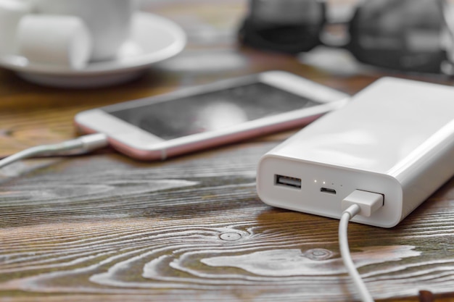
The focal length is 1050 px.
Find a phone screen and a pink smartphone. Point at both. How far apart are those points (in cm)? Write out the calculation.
Phone screen: at (212, 110), depth ≈ 59.4 cm
Pink smartphone: at (209, 114), depth ≈ 58.8 cm
Offset across the image ≈ 0.3 cm
Depth offset = 59.4 − 58.8 = 0.6 cm
Distance = √(offset across the image² + depth offset²) = √(0.3² + 0.6²) = 0.7 cm
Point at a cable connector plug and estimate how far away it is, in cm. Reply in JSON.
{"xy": [363, 202], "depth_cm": 46.0}
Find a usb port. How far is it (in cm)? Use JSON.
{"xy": [287, 181], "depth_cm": 48.5}
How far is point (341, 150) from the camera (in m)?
0.48
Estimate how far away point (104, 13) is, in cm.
64.7
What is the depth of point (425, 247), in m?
0.46
